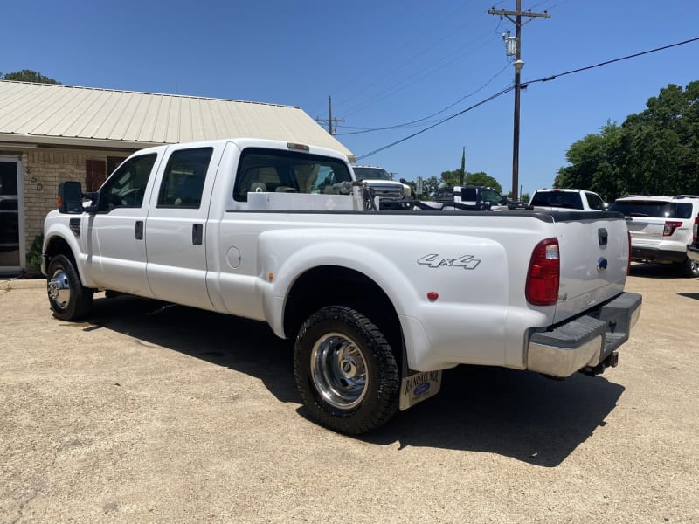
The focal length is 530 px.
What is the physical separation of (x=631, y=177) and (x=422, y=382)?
34.3 meters

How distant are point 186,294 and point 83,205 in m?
2.14

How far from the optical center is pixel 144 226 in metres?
5.05

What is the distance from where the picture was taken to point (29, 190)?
418 inches

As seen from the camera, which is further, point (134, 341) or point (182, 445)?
point (134, 341)

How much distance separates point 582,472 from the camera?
306 cm

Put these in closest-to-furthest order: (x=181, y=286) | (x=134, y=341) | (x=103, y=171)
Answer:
(x=181, y=286)
(x=134, y=341)
(x=103, y=171)

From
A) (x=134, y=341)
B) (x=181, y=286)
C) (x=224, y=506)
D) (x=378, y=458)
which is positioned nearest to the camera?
(x=224, y=506)

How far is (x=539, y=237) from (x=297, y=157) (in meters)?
2.97

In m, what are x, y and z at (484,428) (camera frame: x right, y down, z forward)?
(0.93, 1.14, 3.67)

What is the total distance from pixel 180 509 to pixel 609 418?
2.98 meters

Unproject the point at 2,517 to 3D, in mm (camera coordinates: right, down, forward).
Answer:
(-1650, 1214, 2541)

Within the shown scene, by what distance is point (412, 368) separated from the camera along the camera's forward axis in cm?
309

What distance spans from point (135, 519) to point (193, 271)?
2333 mm

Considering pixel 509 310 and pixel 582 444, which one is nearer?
pixel 509 310

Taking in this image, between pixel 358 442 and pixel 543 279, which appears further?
pixel 358 442

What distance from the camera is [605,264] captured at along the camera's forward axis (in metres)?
3.45

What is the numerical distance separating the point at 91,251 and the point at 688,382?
598cm

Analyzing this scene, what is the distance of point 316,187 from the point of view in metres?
5.29

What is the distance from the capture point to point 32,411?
148 inches

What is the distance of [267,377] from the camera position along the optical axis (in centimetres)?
461

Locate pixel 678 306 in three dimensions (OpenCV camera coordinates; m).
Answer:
(5.17, 0.71, 8.40)

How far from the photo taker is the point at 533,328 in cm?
280
